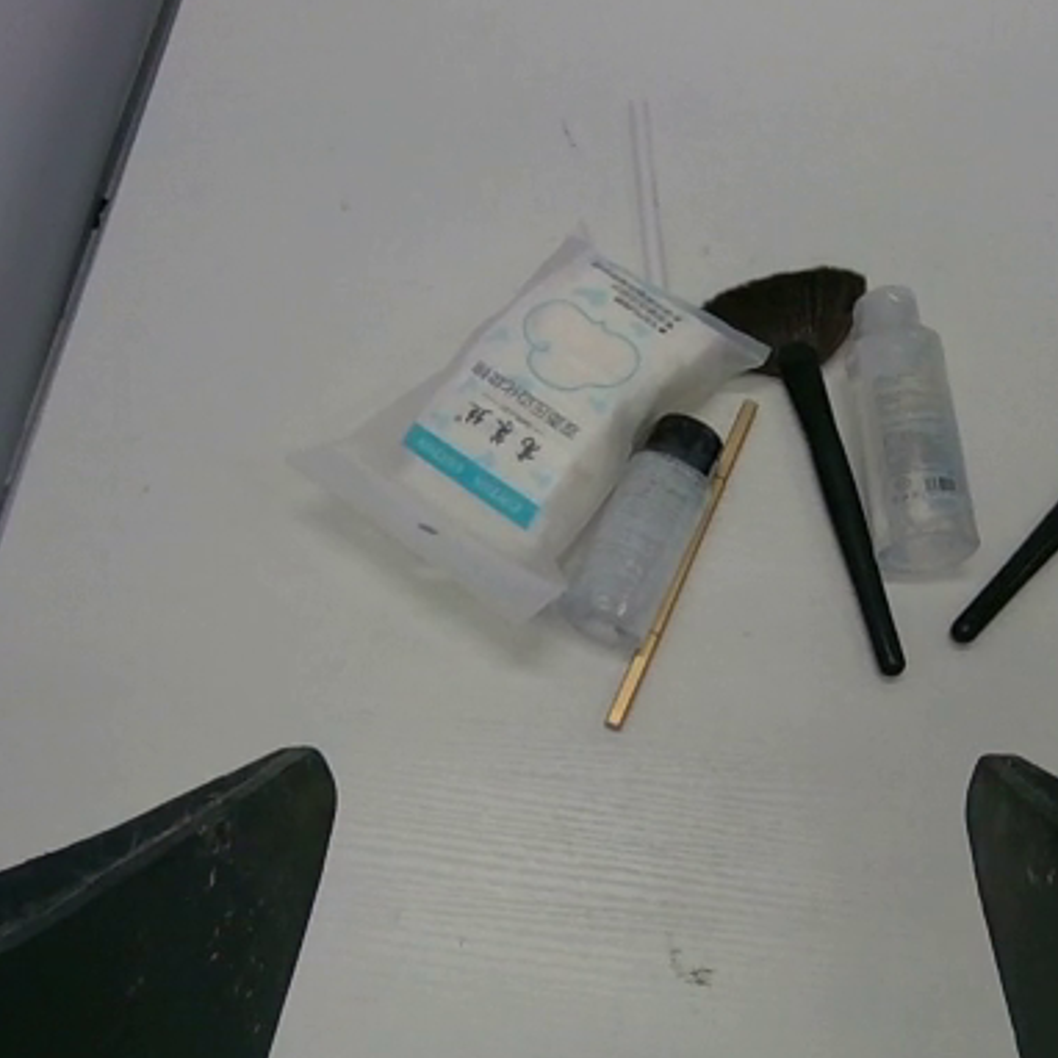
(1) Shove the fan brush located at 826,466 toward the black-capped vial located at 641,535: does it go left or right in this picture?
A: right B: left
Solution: B
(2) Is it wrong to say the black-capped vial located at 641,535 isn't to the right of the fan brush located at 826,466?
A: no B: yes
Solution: A
